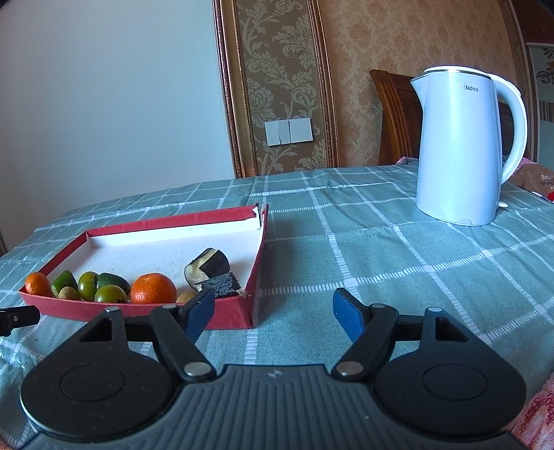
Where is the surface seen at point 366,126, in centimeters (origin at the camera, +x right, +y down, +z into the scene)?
(40.2, -45.3, 101.3)

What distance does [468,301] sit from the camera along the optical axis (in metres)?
0.177

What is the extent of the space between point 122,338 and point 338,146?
102.0cm

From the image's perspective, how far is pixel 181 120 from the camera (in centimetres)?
81.5

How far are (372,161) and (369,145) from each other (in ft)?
0.252

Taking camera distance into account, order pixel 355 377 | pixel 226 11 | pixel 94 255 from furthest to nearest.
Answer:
pixel 226 11 → pixel 94 255 → pixel 355 377

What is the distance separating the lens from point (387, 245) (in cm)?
28.6

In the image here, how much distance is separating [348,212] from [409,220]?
97mm

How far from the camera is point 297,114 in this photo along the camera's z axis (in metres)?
0.871

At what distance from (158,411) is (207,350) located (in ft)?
0.502

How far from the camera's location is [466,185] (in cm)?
28.6

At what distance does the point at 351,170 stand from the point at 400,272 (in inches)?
17.73

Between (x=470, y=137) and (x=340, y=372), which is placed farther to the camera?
(x=470, y=137)

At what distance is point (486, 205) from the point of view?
284 millimetres

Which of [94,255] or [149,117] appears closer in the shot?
[94,255]

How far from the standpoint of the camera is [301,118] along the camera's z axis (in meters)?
0.875

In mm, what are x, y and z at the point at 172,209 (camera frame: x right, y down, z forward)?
(-213, -45, 514)

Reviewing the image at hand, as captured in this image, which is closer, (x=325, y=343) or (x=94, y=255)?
(x=325, y=343)

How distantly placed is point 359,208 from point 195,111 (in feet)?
2.284

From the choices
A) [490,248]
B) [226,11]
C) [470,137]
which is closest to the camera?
[490,248]

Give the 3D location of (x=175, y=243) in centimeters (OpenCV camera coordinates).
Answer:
(-13.9, 1.8, 34.6)

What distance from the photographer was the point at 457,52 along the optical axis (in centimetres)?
99.5

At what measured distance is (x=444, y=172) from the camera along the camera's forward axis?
0.307 m
